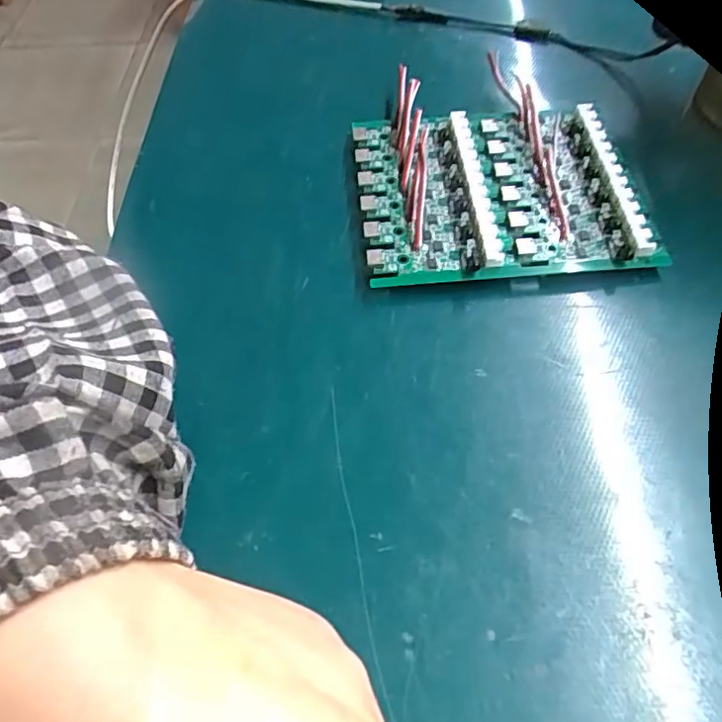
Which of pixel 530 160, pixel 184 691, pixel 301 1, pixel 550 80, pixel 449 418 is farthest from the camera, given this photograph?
pixel 301 1

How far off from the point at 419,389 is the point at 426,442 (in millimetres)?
22

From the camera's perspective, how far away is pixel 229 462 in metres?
0.220

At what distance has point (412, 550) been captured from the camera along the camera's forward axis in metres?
0.202

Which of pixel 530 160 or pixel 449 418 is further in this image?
pixel 530 160

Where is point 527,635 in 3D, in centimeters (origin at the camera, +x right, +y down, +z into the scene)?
(5.1, 8.4, 18.7)

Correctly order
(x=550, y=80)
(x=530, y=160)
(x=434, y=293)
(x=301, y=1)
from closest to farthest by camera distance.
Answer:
1. (x=434, y=293)
2. (x=530, y=160)
3. (x=550, y=80)
4. (x=301, y=1)

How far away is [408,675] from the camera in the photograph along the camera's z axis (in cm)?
18.3

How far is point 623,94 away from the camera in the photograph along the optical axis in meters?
0.326

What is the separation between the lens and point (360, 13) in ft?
1.200

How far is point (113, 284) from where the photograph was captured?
0.220m

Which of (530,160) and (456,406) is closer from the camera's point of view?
(456,406)

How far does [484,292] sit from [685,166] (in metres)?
0.167

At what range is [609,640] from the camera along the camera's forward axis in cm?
18.6

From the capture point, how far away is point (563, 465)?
0.714 ft

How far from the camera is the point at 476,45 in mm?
349

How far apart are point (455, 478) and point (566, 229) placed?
0.121 m

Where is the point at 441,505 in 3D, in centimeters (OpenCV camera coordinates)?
(2.8, 5.0, 21.0)

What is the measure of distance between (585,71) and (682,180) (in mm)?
80

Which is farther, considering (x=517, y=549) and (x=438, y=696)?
(x=517, y=549)

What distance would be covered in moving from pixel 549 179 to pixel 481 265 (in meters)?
0.062

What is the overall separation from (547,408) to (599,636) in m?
0.079

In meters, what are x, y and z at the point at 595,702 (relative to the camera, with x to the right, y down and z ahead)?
(0.068, 0.099, 0.177)
